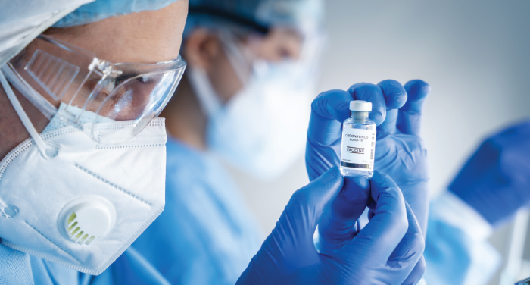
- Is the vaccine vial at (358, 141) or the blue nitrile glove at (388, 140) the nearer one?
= vaccine vial
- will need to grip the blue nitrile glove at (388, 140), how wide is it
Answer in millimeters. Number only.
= 88
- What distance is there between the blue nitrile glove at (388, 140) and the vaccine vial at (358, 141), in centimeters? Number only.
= 5.2
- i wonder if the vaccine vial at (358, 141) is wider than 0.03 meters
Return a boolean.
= False
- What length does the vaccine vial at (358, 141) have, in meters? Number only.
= 0.041
